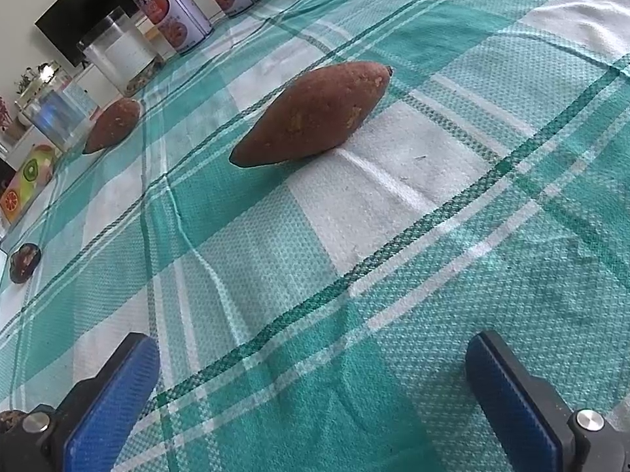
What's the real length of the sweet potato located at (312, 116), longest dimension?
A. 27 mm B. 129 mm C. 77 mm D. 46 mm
C
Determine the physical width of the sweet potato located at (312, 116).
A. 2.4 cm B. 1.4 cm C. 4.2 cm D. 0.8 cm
C
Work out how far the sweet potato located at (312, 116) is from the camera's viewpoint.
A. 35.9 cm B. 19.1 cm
B
